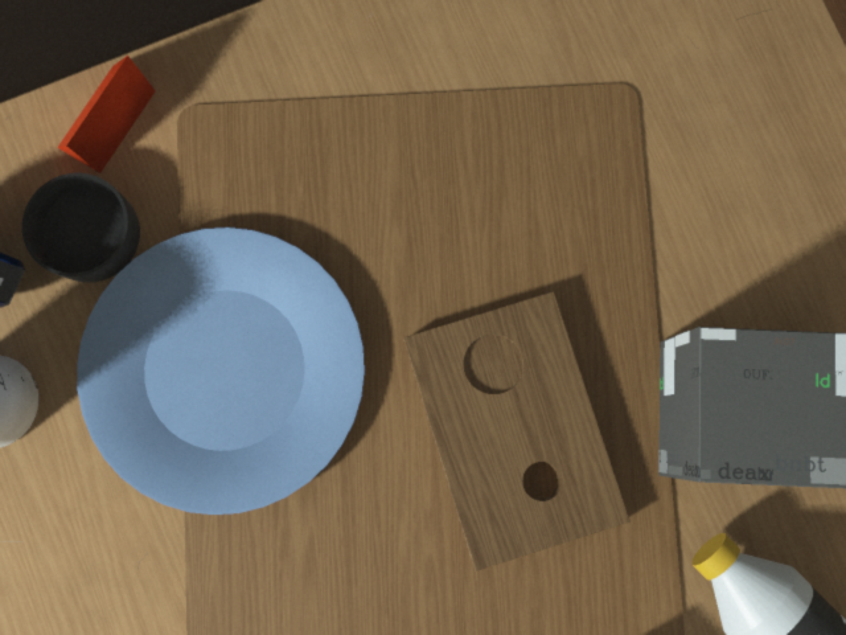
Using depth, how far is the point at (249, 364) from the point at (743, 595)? 36.4 cm
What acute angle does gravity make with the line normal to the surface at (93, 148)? 90 degrees
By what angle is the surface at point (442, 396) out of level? 0 degrees
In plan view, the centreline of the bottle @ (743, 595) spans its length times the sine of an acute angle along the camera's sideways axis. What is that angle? 45 degrees
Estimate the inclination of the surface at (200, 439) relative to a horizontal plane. 1 degree
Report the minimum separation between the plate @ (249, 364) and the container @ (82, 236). 0.6 cm
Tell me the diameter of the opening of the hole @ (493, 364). 4.2 cm
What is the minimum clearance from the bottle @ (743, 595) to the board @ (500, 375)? 4.7 cm
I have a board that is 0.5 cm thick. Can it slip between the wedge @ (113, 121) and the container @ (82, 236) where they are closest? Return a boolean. true
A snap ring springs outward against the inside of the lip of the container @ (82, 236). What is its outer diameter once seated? 6.9 cm
